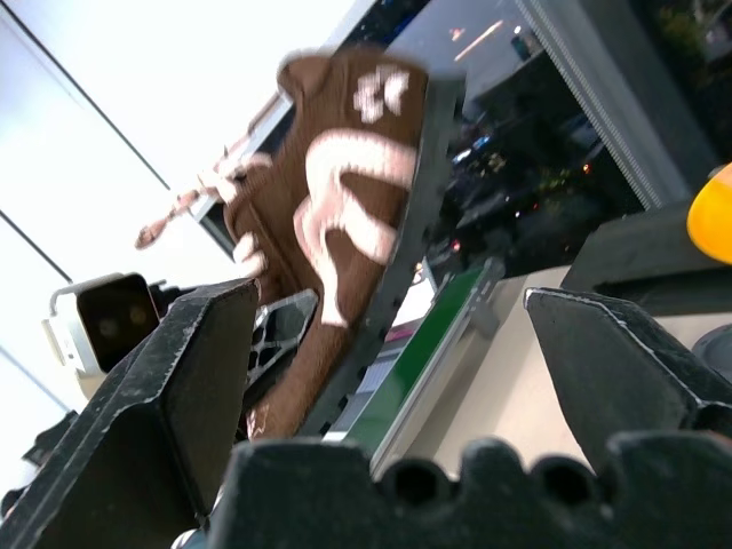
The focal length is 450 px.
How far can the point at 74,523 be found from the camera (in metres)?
0.052

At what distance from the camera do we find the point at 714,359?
0.319 metres

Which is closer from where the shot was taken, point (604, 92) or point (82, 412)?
point (82, 412)

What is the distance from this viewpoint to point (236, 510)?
1.72 inches

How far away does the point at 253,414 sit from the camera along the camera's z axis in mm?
169

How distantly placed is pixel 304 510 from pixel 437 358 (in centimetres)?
54.5

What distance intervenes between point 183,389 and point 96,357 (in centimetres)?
14.6

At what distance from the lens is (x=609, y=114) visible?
677 mm

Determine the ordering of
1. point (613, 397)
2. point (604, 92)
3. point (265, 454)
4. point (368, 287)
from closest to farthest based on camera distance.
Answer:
point (265, 454), point (613, 397), point (368, 287), point (604, 92)

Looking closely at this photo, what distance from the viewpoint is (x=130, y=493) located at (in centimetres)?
6.1

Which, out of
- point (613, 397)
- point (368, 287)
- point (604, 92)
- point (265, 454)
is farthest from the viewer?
point (604, 92)

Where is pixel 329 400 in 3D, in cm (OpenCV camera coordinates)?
(-1.1, 4.5, 16.1)

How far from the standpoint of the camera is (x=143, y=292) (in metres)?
0.212

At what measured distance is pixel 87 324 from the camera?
0.183m

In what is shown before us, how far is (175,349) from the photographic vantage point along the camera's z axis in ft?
0.218

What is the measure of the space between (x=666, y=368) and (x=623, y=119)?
747 millimetres

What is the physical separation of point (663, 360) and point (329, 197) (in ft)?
0.415

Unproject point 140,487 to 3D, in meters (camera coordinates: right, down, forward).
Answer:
(-0.031, 0.030, 0.062)

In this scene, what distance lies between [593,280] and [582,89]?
349 mm

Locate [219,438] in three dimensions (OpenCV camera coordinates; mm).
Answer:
(-23, 27, 75)

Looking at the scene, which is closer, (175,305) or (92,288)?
(175,305)

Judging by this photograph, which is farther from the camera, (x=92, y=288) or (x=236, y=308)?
(x=92, y=288)

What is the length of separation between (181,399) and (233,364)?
0.021 m
